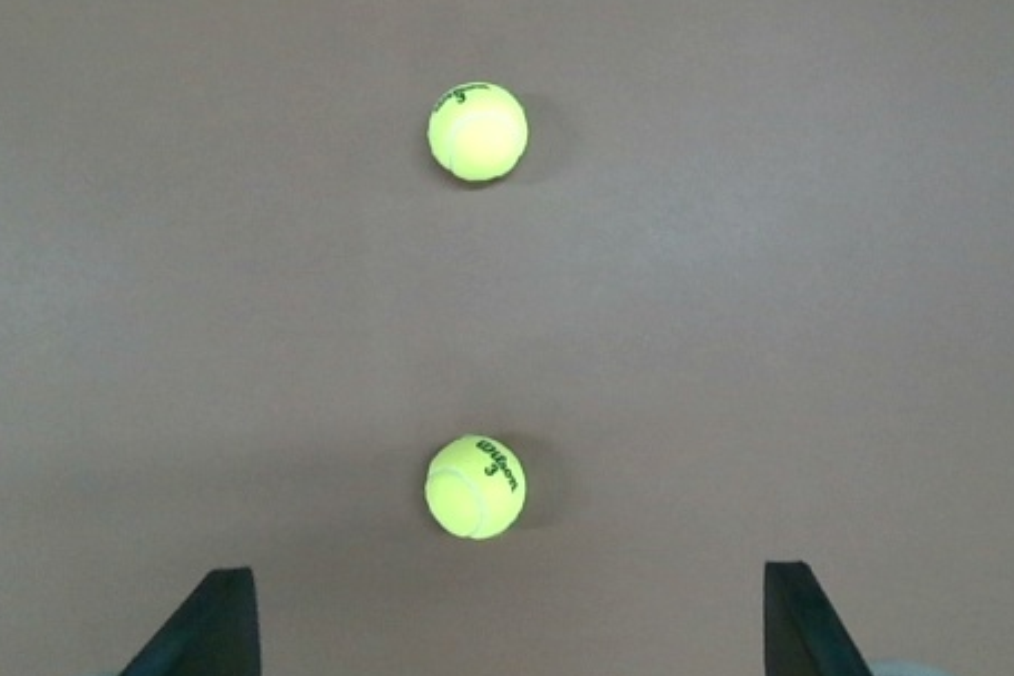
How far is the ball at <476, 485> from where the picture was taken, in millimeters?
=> It's roughly 562 millimeters from the lens.
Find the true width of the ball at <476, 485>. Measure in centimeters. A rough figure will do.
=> Probably around 7 centimeters.
